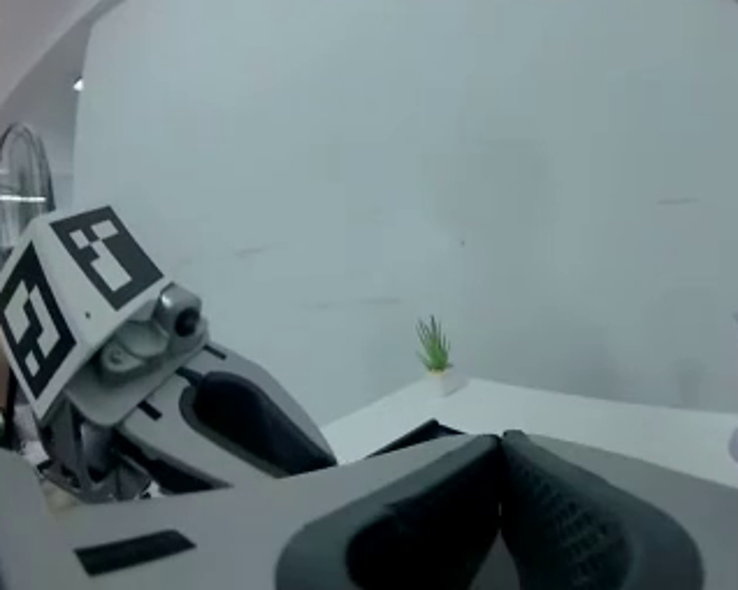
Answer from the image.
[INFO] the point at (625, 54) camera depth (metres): 0.59
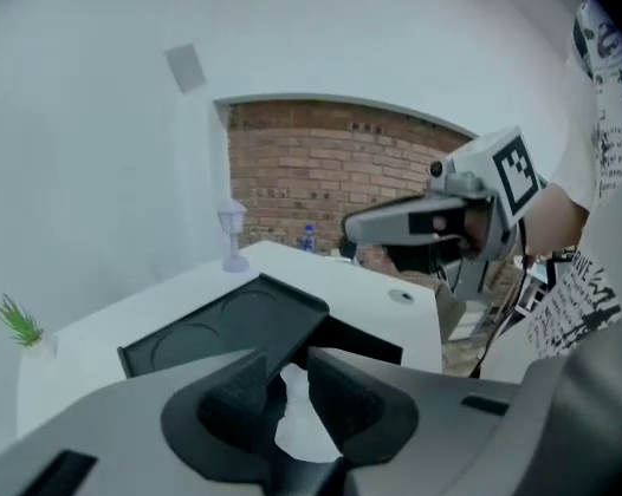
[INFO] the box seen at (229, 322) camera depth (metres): 0.22
